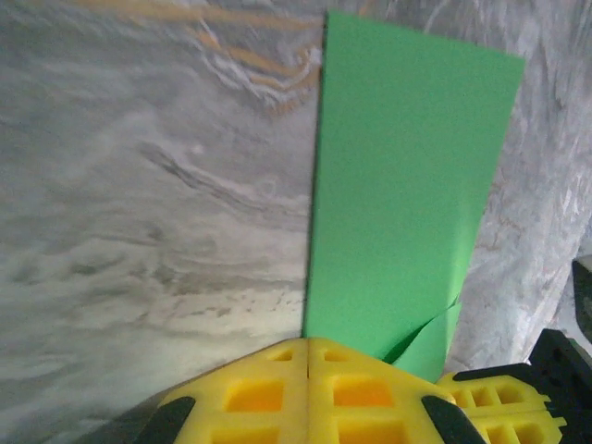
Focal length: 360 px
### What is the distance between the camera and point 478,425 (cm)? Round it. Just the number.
15

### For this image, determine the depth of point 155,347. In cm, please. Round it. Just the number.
6

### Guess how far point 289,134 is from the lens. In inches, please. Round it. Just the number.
3

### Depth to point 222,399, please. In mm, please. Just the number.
66

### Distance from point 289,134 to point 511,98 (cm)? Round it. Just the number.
12

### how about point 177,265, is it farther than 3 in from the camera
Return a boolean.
False

